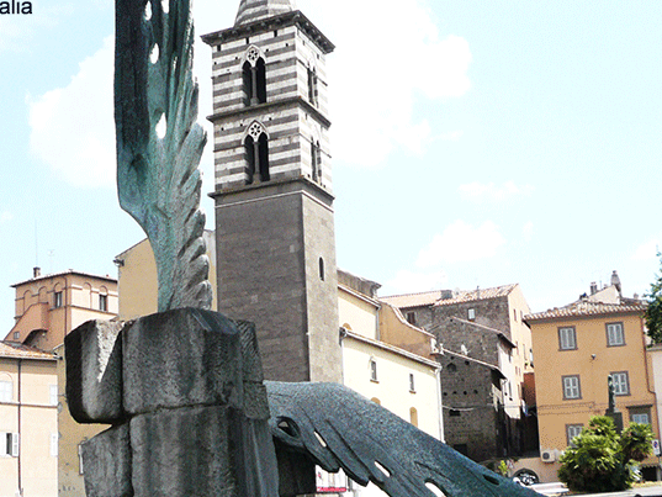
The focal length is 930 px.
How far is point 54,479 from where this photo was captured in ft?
153

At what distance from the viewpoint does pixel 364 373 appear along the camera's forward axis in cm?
3585

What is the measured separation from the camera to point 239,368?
6.25m

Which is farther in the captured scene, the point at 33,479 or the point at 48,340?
the point at 48,340

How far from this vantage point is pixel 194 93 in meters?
8.15

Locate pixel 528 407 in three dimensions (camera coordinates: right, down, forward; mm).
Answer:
(12796, 10352, 60493)

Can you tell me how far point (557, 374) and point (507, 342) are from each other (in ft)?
24.3

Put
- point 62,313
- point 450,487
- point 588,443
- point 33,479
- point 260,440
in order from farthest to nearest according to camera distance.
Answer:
point 62,313 > point 33,479 > point 588,443 > point 450,487 > point 260,440

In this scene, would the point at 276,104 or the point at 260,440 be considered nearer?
the point at 260,440

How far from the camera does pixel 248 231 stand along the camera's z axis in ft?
104

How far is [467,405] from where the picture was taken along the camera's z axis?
50.0m

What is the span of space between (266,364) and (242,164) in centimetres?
708

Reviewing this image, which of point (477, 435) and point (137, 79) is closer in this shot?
point (137, 79)

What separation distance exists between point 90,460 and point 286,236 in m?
24.5

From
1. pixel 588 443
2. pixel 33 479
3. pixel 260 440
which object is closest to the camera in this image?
pixel 260 440

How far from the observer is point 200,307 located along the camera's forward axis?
22.4 ft

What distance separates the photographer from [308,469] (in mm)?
8272

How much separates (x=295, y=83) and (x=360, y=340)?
32.8 ft

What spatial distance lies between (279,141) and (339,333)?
23.3 feet

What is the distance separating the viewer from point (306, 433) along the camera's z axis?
26.2 feet

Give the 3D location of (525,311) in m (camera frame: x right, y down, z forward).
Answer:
(13.07, 4.27, 63.20)

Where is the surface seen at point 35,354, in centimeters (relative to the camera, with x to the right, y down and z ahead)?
(-1540, 549, 4745)

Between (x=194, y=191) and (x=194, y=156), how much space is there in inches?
12.4
